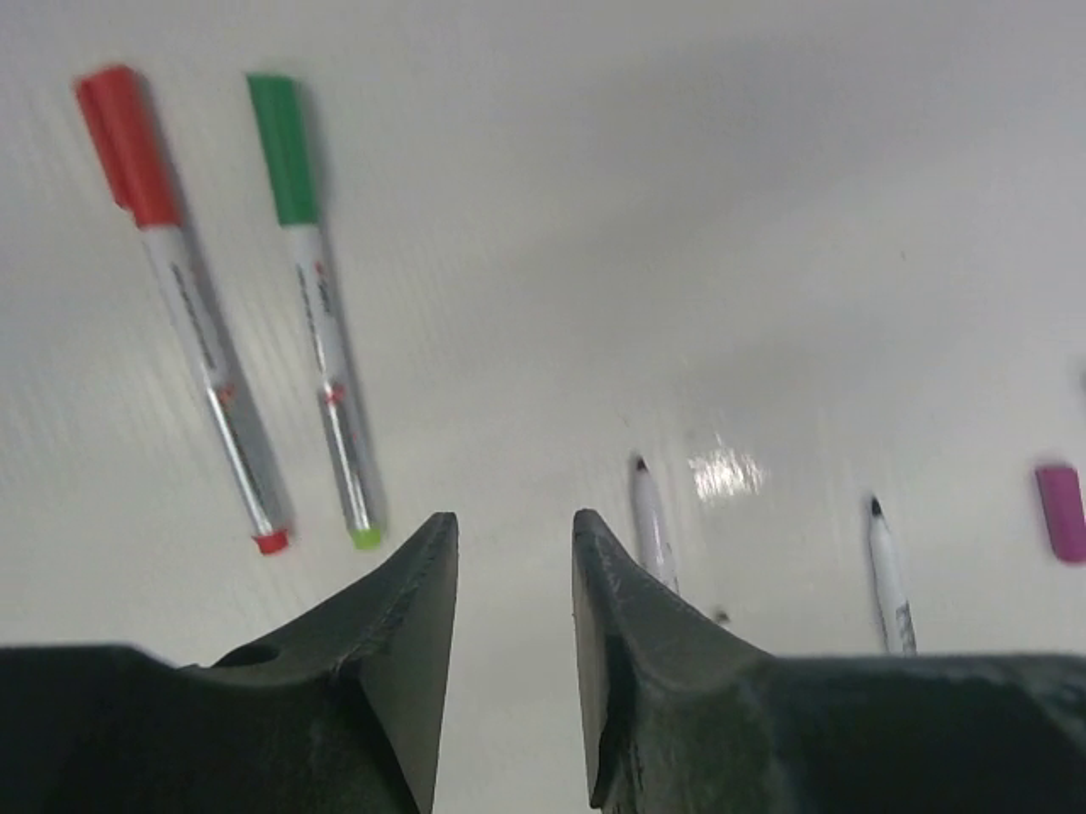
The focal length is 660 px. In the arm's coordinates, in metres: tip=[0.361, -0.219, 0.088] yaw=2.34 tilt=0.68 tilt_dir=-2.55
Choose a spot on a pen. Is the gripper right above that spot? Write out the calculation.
Pen: pixel (119, 122)
Where the gripper would land: (494, 453)
Gap right in the image ≈ -0.098 m
Gap up in the image ≈ 0.095 m
Image right, in the arm's axes = (cos(yaw), sin(yaw)) = (cos(2.34), sin(2.34)) = (-0.696, 0.718)
Image up, in the arm's axes = (-sin(yaw), cos(yaw)) = (-0.718, -0.696)
Move = gap right · image right + gap up · image up = -0.098 · (-0.696, 0.718) + 0.095 · (-0.718, -0.696) = (0.000, -0.136) m
Target = tip + move = (0.361, -0.219) + (0.000, -0.136) = (0.361, -0.355) m
Distance to move = √(0.000² + (-0.136)²) = 0.136 m
Lined up (within 0.02 m)? 0.136 ≥ 0.02, so no
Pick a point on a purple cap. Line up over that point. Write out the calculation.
Purple cap: pixel (1058, 479)
Where the gripper would land: (494, 453)
Gap right in the image ≈ 0.212 m
Gap up in the image ≈ -0.016 m
Image right, in the arm's axes = (cos(yaw), sin(yaw)) = (cos(2.34), sin(2.34)) = (-0.696, 0.718)
Image up, in the arm's axes = (-sin(yaw), cos(yaw)) = (-0.718, -0.696)
Move = gap right · image right + gap up · image up = 0.212 · (-0.696, 0.718) + (-0.016) · (-0.718, -0.696) = (-0.136, 0.163) m
Target = tip + move = (0.361, -0.219) + (-0.136, 0.163) = (0.225, -0.056) m
Distance to move = √((-0.136)² + 0.163²) = 0.212 m
Lined up before moving (within 0.02 m)? 0.212 ≥ 0.02, so no
